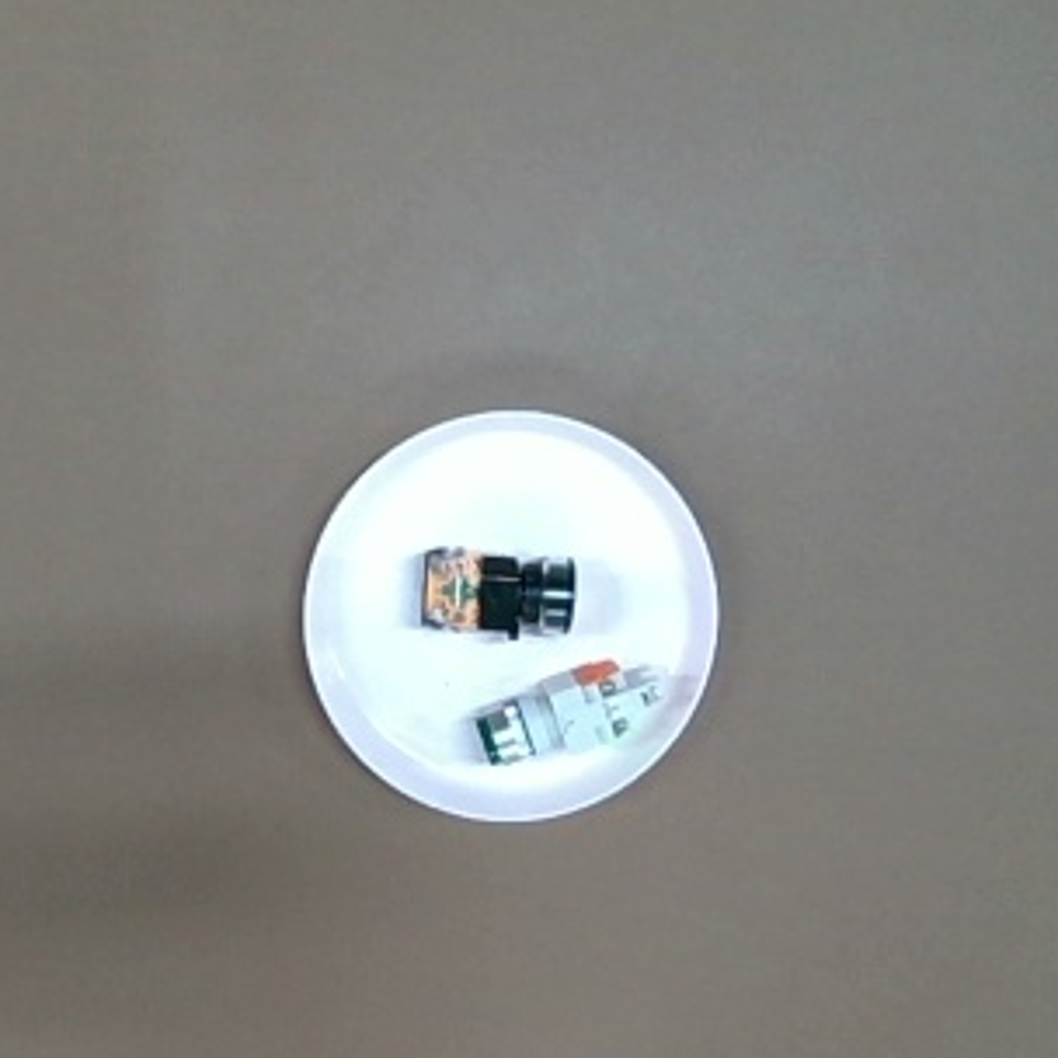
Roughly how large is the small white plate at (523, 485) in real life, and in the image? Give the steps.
True span ~ 18.6 cm
Opposite edges: (304, 616), (715, 616)
Apparent span = 715 - 304 = 411 px
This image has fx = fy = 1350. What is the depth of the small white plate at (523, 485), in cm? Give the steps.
Depth = focal length * true span / apparent span = 1350 * 18.6 / 411 = 61.1 cm
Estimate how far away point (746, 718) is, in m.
0.626
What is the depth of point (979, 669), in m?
0.622
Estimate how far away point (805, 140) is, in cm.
59.2
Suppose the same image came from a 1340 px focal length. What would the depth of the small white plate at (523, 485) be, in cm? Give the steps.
Depth = focal length * true span / apparent span = 1340 * 18.6 / 411 = 60.6 cm
